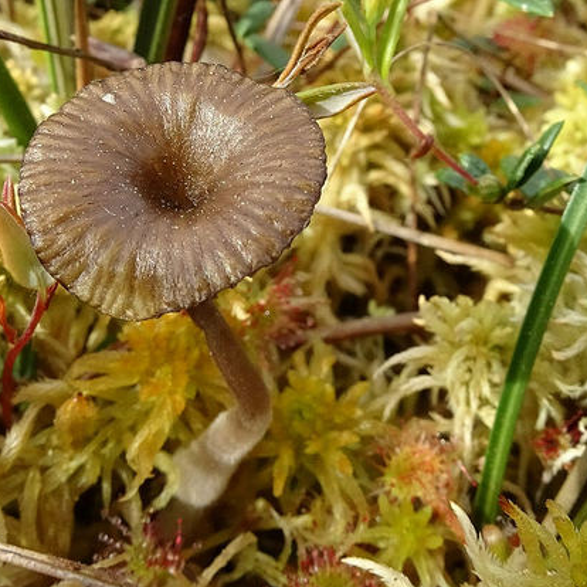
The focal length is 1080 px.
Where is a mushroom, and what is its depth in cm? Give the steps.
Pixel: (177, 216)
Endpoints: (148, 67), (220, 492)
Size in pixels = √((220 − 148)² + (492 − 67)²) = 431 px
Actual size ≈ 3.3 cm
Distance from the camera = focal length × actual size ÷ size in pixels = 1080 × 3.3 ÷ 431 = 8.3 cm
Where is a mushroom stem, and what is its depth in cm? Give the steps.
Pixel: (227, 426)
Endpoints: (210, 504), (213, 302)
Size in pixels = √((213 − 210)² + (504 − 302)²) = 202 px
Actual size ≈ 1.9 cm
Distance from the camera = focal length × actual size ÷ size in pixels = 1080 × 1.9 ÷ 202 = 10.2 cm
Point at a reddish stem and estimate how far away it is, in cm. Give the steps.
Pixel: (17, 349)
Endpoints: (4, 427), (53, 282)
Size in pixels = √((53 − 4)² + (427 − 282)²) = 153 px
Actual size ≈ 1.4 cm
Distance from the camera = focal length × actual size ÷ size in pixels = 1080 × 1.4 ÷ 153 = 9.9 cm
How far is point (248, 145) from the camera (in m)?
0.08
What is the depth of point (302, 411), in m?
0.11
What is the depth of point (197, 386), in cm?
11.2
